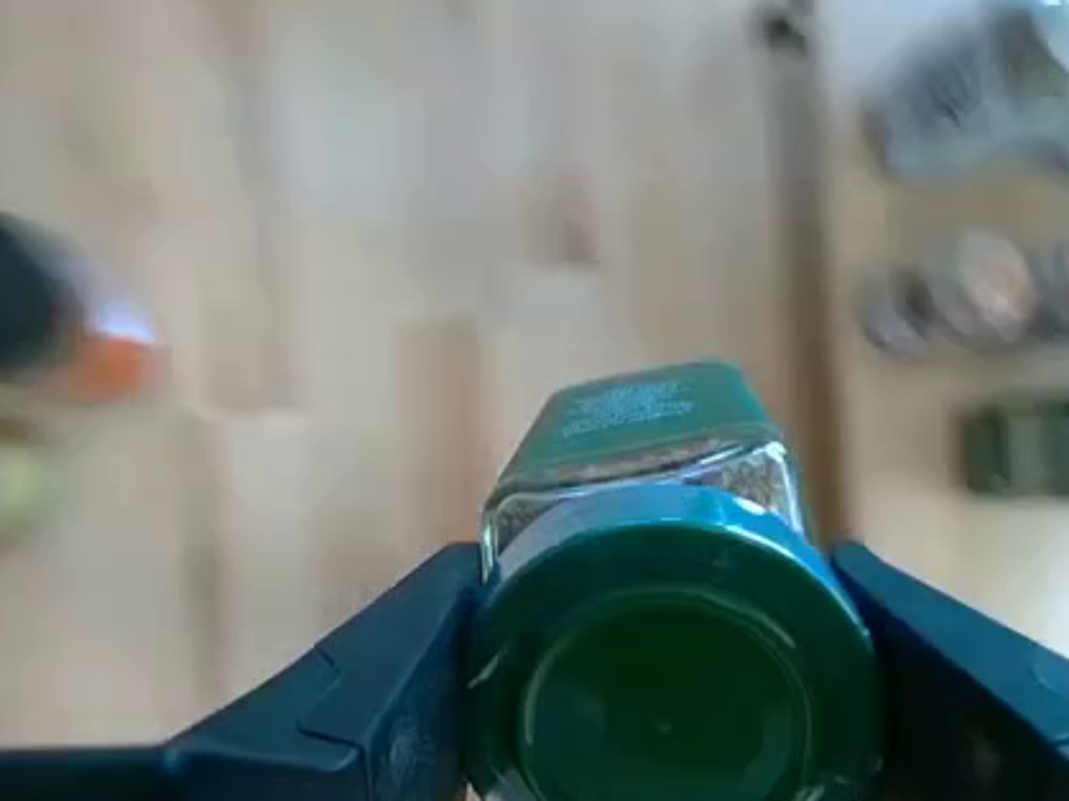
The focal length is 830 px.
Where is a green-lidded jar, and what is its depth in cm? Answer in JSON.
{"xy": [674, 690], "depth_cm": 8.2}
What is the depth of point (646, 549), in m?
0.080
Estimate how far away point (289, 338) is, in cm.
33.8
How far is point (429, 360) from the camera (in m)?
0.352
